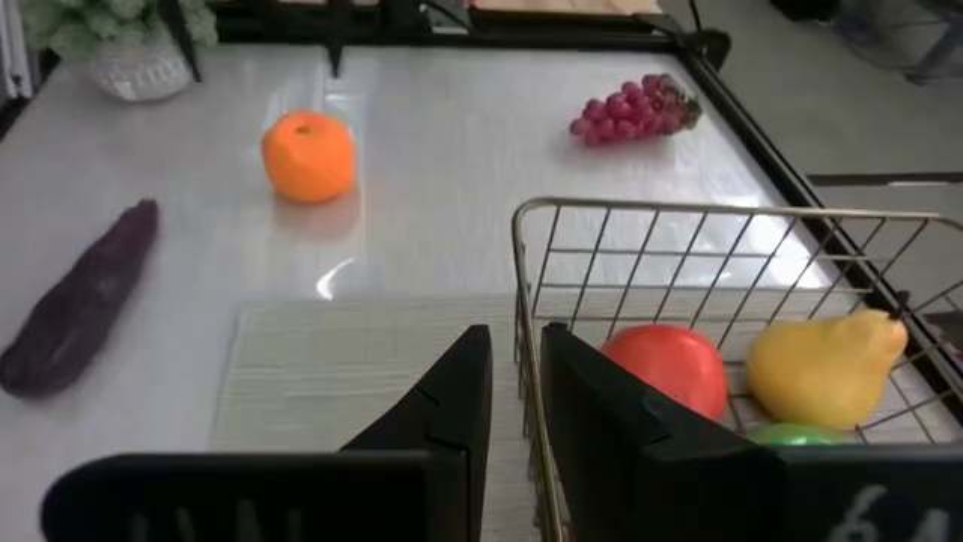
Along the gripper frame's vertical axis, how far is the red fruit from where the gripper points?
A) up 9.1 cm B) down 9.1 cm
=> B) down 9.1 cm
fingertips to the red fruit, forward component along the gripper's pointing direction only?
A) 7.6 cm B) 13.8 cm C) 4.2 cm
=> B) 13.8 cm
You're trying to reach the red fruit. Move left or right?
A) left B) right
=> B) right
